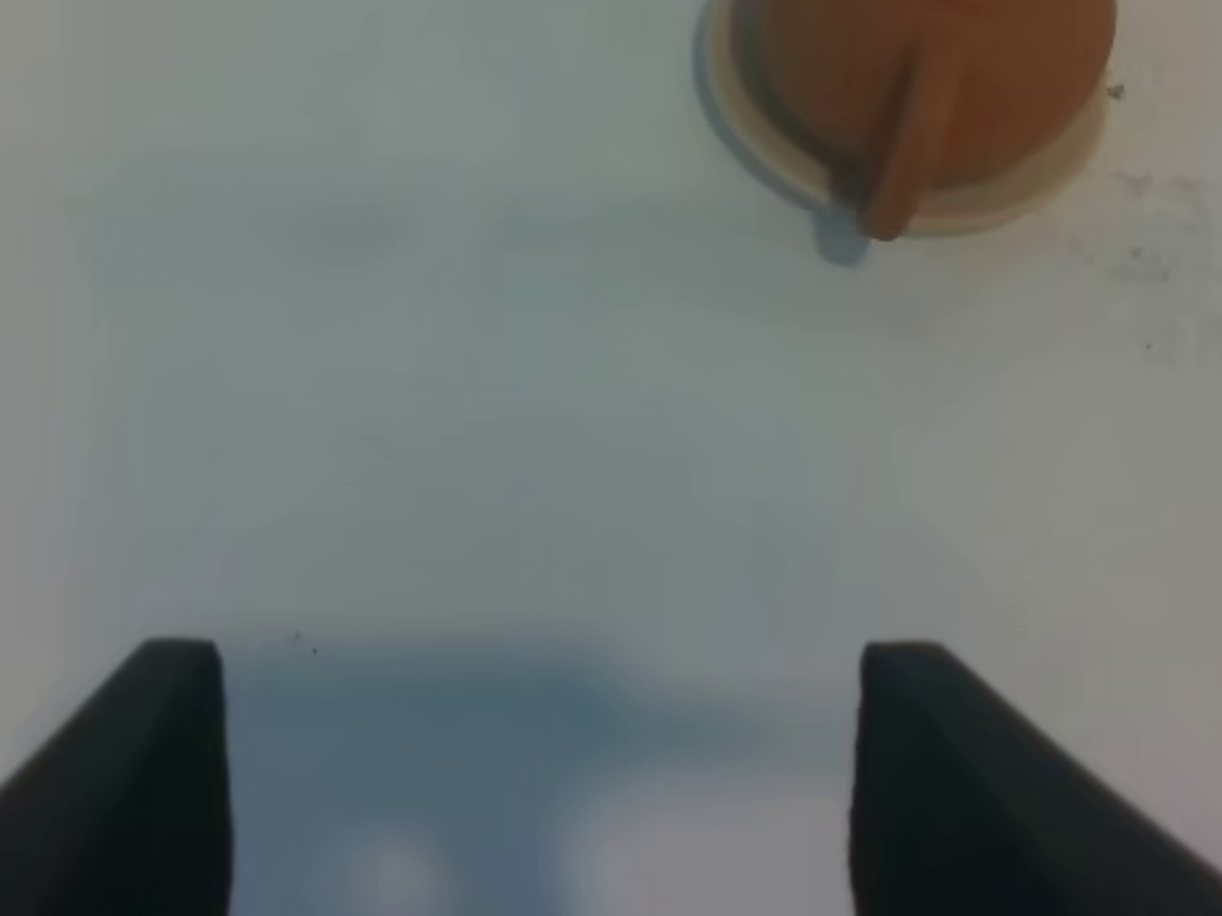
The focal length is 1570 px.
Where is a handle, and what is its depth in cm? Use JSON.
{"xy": [904, 175], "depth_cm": 36.9}
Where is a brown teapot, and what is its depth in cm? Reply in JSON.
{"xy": [927, 6], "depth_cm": 36.2}
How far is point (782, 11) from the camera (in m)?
0.386
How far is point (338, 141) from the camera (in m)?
0.406
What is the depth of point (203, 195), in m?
0.395
